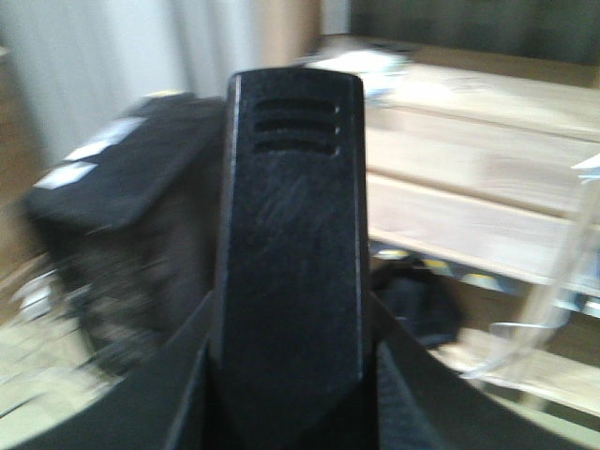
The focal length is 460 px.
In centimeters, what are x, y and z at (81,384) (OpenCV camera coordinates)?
(-55.0, 47.9, 124.4)

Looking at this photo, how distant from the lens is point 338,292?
9.3 centimetres

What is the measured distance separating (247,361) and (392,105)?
79.6 centimetres

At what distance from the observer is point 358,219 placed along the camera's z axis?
0.321 ft

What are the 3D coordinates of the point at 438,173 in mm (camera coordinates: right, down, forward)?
(286, -59, 880)

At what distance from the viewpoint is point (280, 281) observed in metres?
0.09

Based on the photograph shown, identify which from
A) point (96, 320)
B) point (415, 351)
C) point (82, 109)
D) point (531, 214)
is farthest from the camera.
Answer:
point (82, 109)

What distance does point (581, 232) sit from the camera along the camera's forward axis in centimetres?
82.1

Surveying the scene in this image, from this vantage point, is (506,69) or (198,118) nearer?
(506,69)

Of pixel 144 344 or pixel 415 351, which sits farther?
pixel 144 344

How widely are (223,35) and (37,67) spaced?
81.9 centimetres

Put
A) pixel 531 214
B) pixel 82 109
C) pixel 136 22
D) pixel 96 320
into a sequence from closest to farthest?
pixel 531 214, pixel 96 320, pixel 136 22, pixel 82 109

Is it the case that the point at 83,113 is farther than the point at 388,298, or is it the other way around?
the point at 83,113

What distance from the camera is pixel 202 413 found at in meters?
0.07

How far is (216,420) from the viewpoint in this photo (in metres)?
0.09

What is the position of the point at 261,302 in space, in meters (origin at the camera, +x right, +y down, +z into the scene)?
(-0.005, 0.019, 0.090)

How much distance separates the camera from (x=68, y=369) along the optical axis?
50.56 inches

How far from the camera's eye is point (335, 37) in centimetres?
105.2

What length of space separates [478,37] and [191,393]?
3.810 feet

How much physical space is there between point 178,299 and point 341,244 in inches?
41.49

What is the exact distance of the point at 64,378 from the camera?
1263mm

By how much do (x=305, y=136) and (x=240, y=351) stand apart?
0.158 ft

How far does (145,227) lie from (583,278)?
0.84 m
